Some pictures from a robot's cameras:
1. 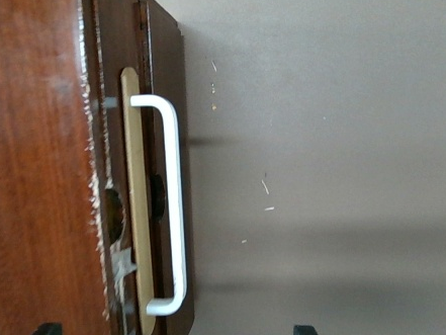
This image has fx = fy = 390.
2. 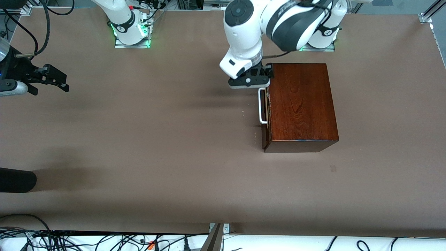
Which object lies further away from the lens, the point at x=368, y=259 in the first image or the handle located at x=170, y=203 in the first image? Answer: point at x=368, y=259 in the first image
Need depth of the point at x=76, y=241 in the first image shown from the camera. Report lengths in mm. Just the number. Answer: 240
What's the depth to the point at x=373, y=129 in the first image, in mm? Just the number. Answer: 409
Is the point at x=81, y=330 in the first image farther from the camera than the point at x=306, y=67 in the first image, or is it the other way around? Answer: point at x=306, y=67 in the first image
